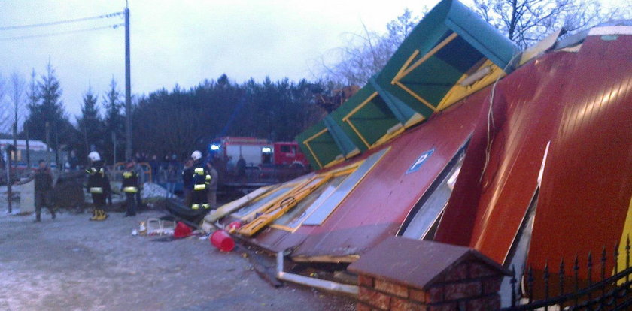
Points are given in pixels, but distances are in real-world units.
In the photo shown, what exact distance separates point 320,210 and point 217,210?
15.2ft

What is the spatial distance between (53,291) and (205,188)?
679 centimetres

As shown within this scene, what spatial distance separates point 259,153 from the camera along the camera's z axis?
3275cm

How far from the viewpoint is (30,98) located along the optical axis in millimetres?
33594

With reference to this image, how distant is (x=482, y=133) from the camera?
567cm

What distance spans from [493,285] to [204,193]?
1112cm

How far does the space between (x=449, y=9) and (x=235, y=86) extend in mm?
43151

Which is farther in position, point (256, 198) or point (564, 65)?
point (256, 198)

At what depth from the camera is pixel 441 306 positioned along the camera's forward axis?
2.75 meters

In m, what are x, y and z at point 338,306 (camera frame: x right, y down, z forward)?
(0.25, 1.68, 5.83)

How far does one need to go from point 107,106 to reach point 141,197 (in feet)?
107

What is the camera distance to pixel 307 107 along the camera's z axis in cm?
4472

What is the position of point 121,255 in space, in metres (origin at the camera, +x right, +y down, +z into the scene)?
(-3.40, 1.74, 9.20)

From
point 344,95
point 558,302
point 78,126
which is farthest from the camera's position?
point 78,126

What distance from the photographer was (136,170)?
17141 mm

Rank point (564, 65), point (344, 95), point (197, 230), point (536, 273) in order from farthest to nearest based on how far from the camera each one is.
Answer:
point (344, 95), point (197, 230), point (564, 65), point (536, 273)

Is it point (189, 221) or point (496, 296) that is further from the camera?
point (189, 221)

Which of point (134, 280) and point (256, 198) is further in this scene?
point (256, 198)

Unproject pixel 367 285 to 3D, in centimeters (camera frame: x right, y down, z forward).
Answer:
(31, 77, 314)

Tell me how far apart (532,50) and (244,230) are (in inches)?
236

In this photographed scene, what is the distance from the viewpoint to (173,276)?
7609 millimetres

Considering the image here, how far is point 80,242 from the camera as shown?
10555 millimetres

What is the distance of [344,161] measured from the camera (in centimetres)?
1173
